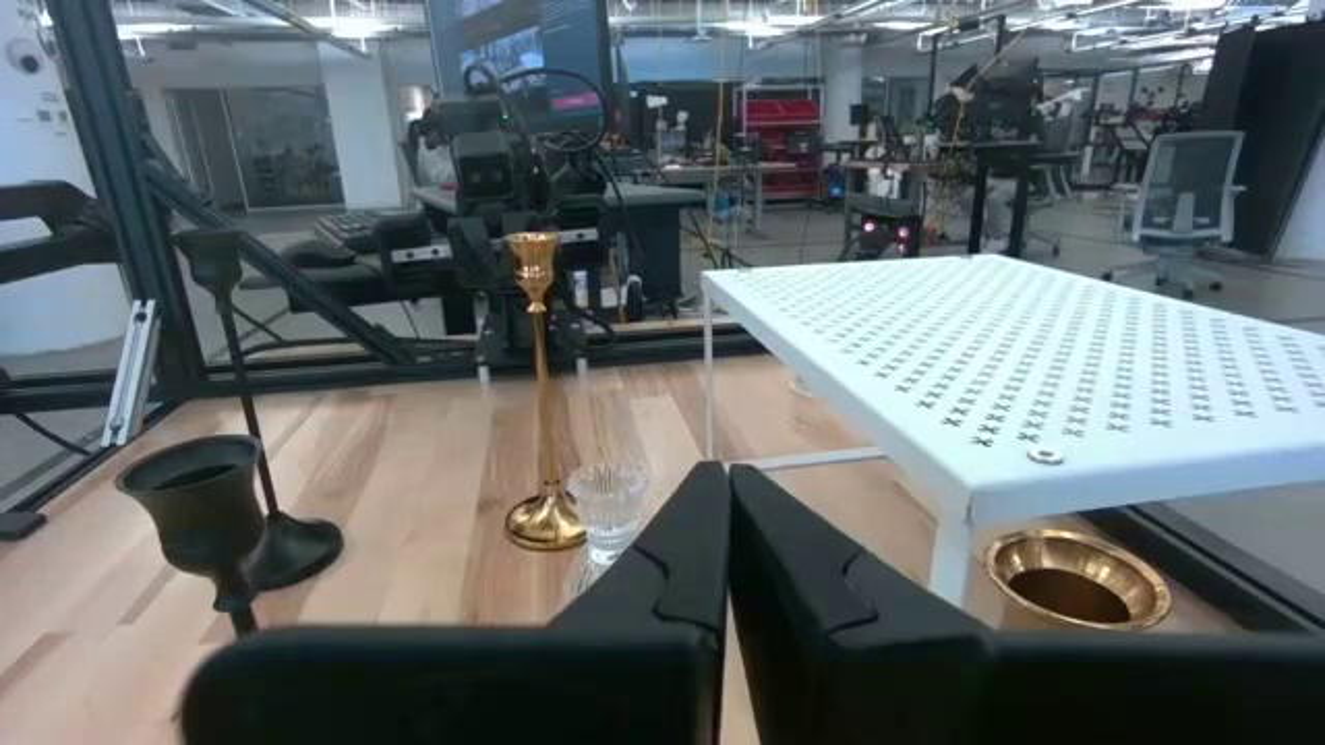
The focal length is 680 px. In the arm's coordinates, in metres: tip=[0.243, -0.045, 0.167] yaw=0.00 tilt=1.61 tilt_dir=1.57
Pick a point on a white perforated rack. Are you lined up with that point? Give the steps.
White perforated rack: at (1061, 394)
Spot straight below the gripper: below the image
Error right in the image ≈ 0.129 m
Error up in the image ≈ 0.125 m
Image right, in the arm's axes = (cos(yaw), sin(yaw)) = (cos(0.00), sin(0.00)) = (1.000, 0.000)
Image up, in the arm's axes = (-sin(yaw), cos(yaw)) = (0.000, 1.000)
Move = error right · image right + error up · image up = 0.129 · (1.000, 0.000) + 0.125 · (0.000, 1.000) = (0.129, 0.125) m
Goal = tip + move = (0.243, -0.045) + (0.129, 0.125) = (0.372, 0.080) m
Distance to move = √(0.129² + 0.125²) = 0.180 m
Lined up (within 0.02 m)? 0.180 ≥ 0.02, so no
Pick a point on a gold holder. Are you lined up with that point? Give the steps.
Gold holder: at (1073, 582)
Spot straight below the gripper: below the image
Error right in the image ≈ 0.074 m
Error up in the image ≈ 0.021 m
Image right, in the arm's axes = (cos(yaw), sin(yaw)) = (cos(0.00), sin(0.00)) = (1.000, 0.000)
Image up, in the arm's axes = (-sin(yaw), cos(yaw)) = (0.000, 1.000)
Move = error right · image right + error up · image up = 0.074 · (1.000, 0.000) + 0.021 · (0.000, 1.000) = (0.074, 0.021) m
Goal = tip + move = (0.243, -0.045) + (0.074, 0.021) = (0.317, -0.024) m
Distance to move = √(0.074² + 0.021²) = 0.077 m
Lined up (within 0.02 m)? 0.077 ≥ 0.02, so no
